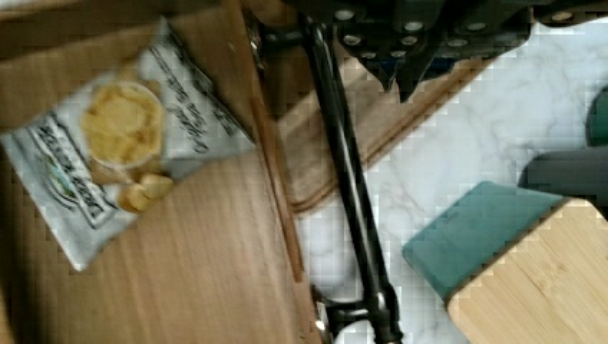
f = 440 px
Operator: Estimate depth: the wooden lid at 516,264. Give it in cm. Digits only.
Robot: 28.5
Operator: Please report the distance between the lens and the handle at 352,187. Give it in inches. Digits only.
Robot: 13.5
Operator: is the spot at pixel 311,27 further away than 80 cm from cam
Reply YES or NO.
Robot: NO.
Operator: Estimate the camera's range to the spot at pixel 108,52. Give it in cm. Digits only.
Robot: 39.2
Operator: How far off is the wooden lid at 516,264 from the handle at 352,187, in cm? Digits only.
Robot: 12.5
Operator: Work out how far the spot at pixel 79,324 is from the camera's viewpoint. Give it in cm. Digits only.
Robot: 40.0
